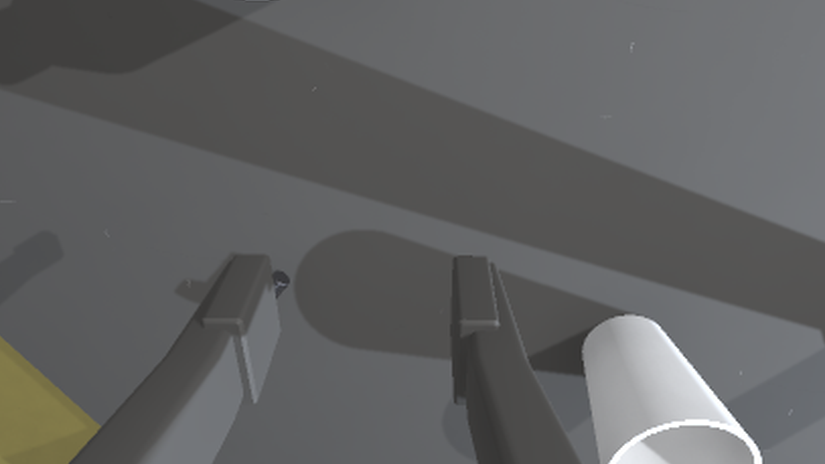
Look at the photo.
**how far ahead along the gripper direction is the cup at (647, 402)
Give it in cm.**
Approx. 13.0 centimetres.

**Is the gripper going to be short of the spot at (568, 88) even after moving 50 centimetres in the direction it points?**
no

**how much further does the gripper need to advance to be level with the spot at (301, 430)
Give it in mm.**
Approx. 202 millimetres.

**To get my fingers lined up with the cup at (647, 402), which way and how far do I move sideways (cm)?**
Probably 12.5 centimetres to the right.

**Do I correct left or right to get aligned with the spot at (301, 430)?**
From what I can see, left.

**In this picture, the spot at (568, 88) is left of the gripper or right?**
Right!

